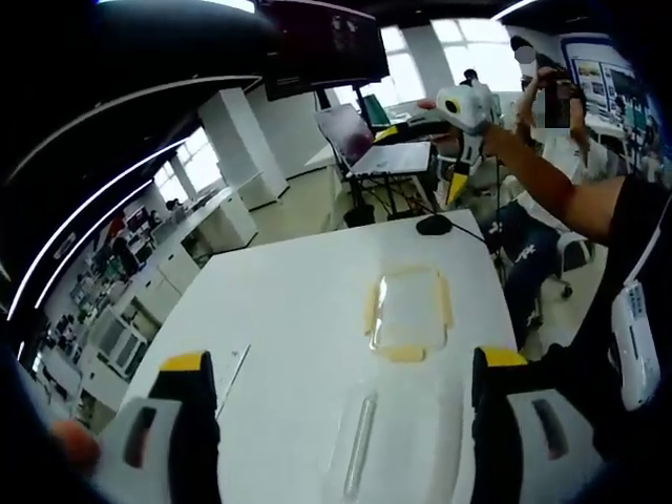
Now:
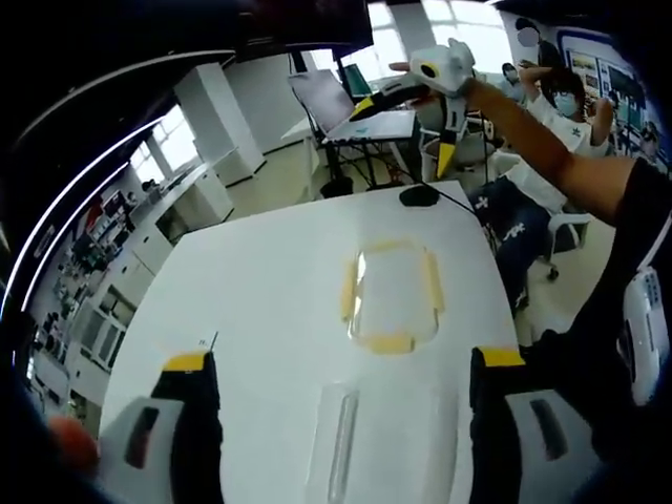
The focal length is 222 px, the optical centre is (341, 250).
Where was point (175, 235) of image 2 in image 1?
[200, 255]
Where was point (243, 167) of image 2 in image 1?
[267, 191]
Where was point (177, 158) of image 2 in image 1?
[202, 179]
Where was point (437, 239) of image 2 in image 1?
[449, 265]
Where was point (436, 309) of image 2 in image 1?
[445, 324]
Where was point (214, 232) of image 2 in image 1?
[241, 256]
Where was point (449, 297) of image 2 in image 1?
[458, 315]
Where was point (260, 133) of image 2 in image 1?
[284, 159]
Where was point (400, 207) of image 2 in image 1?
[417, 236]
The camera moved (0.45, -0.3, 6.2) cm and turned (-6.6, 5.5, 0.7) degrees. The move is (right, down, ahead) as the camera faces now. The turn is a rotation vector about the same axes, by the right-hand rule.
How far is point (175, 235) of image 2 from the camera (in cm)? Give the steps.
Match in image 1: (200, 255)
Lens distortion: too large to triangulate
Depth by eye ≈ 296.2 cm
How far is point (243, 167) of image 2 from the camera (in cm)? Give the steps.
Match in image 1: (267, 191)
Lens distortion: too large to triangulate
Depth by eye ≈ 360.1 cm
